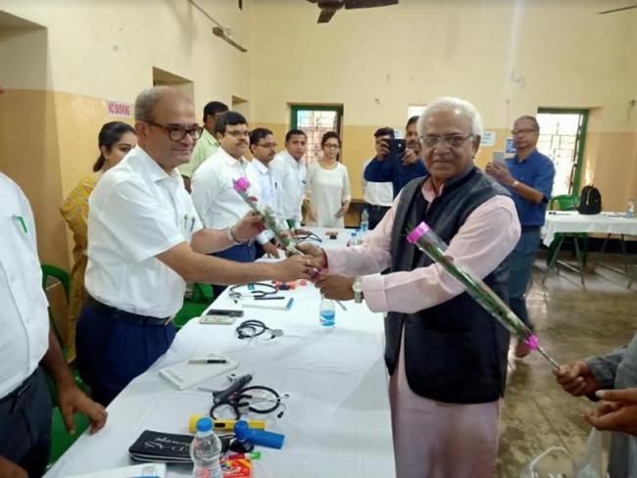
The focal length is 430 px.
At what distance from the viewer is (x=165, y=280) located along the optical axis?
60.4 inches

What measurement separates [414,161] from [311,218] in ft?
6.73

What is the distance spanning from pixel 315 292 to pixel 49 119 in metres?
2.01

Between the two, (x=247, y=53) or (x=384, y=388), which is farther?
(x=247, y=53)

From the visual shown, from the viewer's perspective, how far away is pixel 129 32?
11.4ft

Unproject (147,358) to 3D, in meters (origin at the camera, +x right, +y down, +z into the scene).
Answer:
(-0.62, 0.43, 1.55)

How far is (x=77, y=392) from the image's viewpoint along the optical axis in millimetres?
1287

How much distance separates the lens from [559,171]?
7.00 m

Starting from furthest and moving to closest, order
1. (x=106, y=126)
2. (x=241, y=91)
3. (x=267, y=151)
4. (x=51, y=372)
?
1. (x=241, y=91)
2. (x=267, y=151)
3. (x=106, y=126)
4. (x=51, y=372)

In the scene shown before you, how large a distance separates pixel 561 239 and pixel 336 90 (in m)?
3.85

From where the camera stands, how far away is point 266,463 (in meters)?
1.04

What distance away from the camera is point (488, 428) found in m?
1.50

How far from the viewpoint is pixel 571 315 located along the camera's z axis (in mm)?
4305

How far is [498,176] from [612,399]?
2.33 metres

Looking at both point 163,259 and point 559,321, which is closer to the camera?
point 163,259

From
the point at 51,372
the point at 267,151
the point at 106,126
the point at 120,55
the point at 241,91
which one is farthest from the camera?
the point at 241,91

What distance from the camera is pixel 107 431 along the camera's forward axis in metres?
1.14

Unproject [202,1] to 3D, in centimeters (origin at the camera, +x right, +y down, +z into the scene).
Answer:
(-130, -265, 481)

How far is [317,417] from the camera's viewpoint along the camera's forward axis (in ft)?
4.01

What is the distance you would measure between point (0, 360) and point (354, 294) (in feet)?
3.37

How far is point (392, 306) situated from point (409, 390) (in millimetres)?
354

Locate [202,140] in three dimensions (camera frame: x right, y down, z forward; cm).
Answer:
(-105, -89, 388)

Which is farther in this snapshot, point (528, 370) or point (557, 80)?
point (557, 80)
